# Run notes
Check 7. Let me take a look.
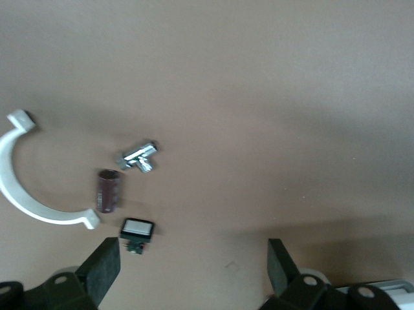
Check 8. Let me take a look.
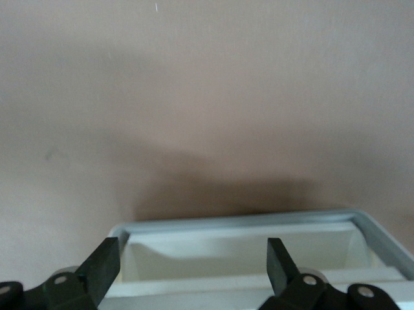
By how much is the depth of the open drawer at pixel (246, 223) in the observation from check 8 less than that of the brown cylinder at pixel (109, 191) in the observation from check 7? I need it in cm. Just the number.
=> 8.8
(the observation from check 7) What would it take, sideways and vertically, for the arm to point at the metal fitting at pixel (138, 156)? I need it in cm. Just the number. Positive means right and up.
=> -8.9, +4.8
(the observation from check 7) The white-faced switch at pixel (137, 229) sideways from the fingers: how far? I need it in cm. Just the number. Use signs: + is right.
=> -10.3
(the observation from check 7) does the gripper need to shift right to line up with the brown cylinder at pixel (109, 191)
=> No
